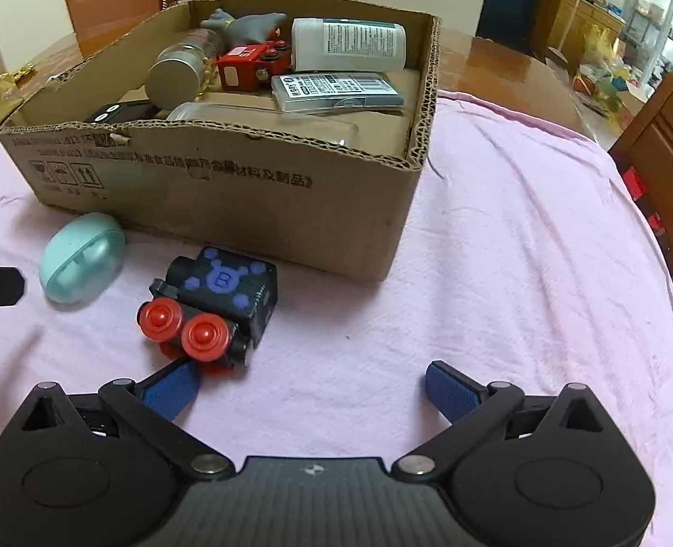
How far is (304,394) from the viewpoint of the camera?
0.144 metres

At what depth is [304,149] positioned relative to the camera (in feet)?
0.360

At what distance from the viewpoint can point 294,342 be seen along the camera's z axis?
15.6cm

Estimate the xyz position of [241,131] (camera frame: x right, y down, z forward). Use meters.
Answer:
(-0.032, -0.049, 0.109)

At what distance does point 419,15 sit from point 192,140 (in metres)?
0.254

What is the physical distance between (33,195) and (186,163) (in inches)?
7.66

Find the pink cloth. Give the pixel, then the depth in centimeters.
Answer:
(536, 265), 18.7 centimeters

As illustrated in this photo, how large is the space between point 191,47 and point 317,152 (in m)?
0.175

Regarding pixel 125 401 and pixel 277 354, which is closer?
pixel 125 401

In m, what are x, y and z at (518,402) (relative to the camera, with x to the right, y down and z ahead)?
(0.049, 0.034, 0.080)

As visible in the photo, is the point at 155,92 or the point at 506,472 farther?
the point at 155,92

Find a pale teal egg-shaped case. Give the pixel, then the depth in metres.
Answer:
(82, 257), 0.149 metres

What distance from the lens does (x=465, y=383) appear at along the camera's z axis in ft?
0.345

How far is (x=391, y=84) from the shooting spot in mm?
235

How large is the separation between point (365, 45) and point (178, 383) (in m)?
0.244

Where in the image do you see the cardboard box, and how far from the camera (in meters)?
(231,193), 0.137 meters

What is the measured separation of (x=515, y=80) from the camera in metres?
0.347

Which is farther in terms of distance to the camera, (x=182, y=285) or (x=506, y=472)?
(x=182, y=285)

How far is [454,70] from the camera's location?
0.332 m

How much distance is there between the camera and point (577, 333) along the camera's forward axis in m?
0.163
